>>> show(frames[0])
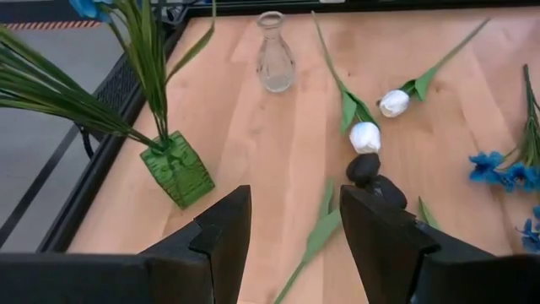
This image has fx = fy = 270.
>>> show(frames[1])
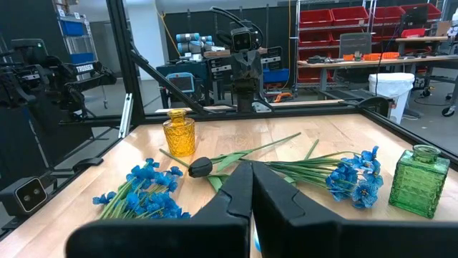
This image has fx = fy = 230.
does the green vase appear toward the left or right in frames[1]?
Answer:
Right.
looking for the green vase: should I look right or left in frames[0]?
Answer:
Left.
